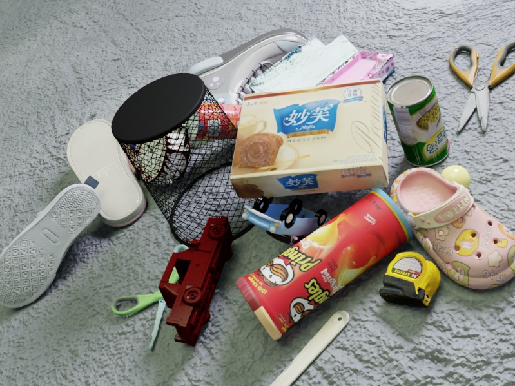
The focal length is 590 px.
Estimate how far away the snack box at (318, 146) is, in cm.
81.9
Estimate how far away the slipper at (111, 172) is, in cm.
107.8
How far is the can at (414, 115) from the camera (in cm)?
83.7
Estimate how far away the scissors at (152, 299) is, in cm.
84.6
